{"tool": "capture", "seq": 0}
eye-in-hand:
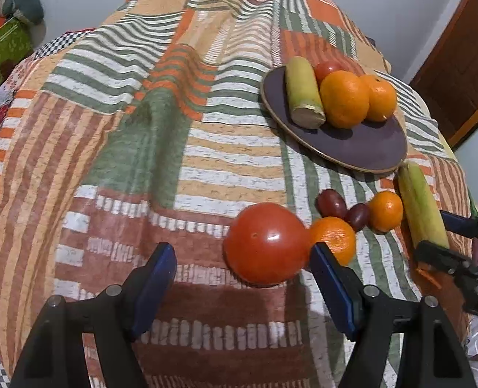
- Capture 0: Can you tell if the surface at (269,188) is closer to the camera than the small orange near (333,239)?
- No.
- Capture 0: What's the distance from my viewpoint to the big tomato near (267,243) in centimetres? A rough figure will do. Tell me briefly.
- Approximately 11 centimetres.
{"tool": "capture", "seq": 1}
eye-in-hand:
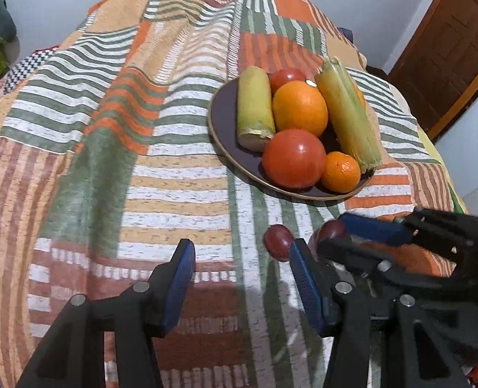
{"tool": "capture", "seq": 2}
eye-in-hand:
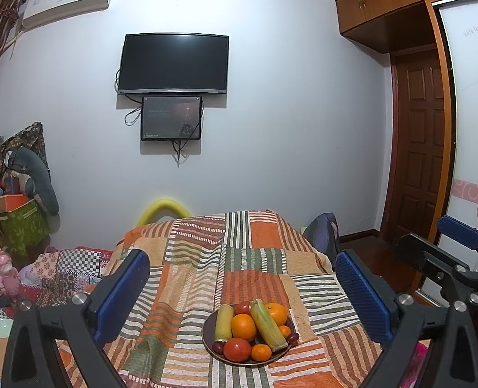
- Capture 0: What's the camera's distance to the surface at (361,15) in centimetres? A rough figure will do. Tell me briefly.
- Around 104 centimetres.
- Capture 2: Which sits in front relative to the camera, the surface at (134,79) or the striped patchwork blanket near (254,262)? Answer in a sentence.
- The striped patchwork blanket near (254,262) sits closer.
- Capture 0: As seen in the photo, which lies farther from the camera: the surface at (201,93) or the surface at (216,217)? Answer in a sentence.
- I'd go with the surface at (201,93).
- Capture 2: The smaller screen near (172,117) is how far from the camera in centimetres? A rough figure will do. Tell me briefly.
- Looks like 132 centimetres.
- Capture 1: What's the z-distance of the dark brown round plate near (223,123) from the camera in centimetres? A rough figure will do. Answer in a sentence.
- I'd say 21 centimetres.
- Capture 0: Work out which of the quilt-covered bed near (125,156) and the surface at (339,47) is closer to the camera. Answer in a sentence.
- It's the quilt-covered bed near (125,156).
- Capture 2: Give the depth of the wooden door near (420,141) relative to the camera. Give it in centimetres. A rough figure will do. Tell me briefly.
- Approximately 152 centimetres.
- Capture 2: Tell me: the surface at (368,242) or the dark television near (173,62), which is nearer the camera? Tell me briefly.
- Looks like the dark television near (173,62).
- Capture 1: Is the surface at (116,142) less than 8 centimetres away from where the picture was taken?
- No.
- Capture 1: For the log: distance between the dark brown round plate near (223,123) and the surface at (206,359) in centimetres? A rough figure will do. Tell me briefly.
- About 20 centimetres.
